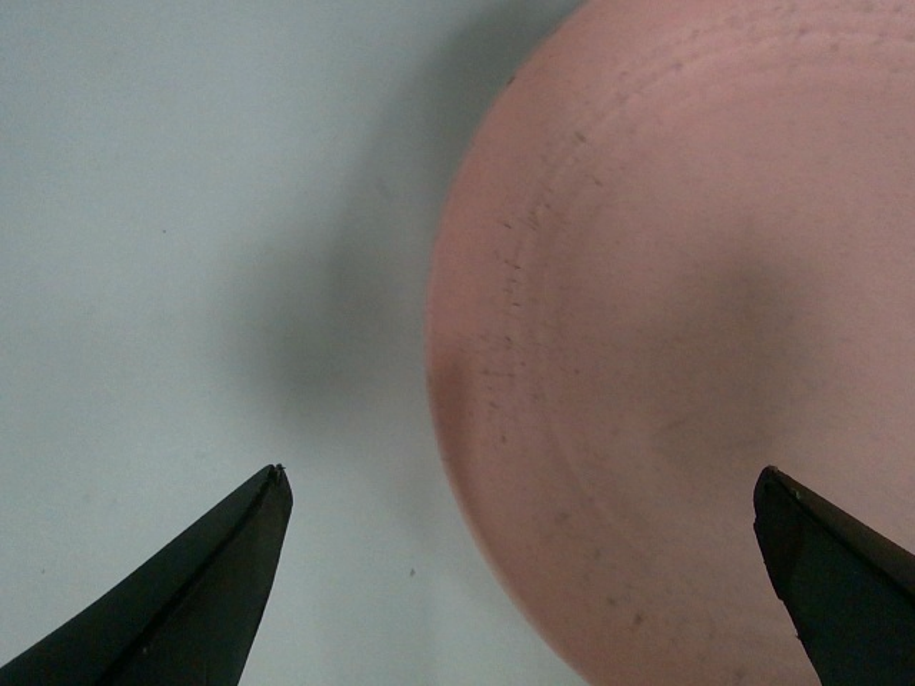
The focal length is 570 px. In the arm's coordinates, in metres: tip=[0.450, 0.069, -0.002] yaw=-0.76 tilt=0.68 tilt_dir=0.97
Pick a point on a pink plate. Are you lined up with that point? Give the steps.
Pink plate: pixel (672, 286)
Spot straight below the gripper: (512, 458)
Offset right in the picture ≈ 0.049 m
Offset up in the picture ≈ 0.053 m
Picture right, in the arm's axes = (cos(yaw), sin(yaw)) = (cos(-0.76), sin(-0.76)) = (0.725, -0.689)
Picture up, in the arm's axes = (-sin(yaw), cos(yaw)) = (0.689, 0.725)
Move = offset right × picture right + offset up × picture up = 0.049 × (0.725, -0.689) + 0.053 × (0.689, 0.725) = (0.072, 0.005) m
Target = tip + move = (0.450, 0.069) + (0.072, 0.005) = (0.522, 0.074) m
Length of the move = √(0.072² + 0.005²) = 0.072 m
Lined up (within 0.02 m)? 0.072 ≥ 0.02, so no
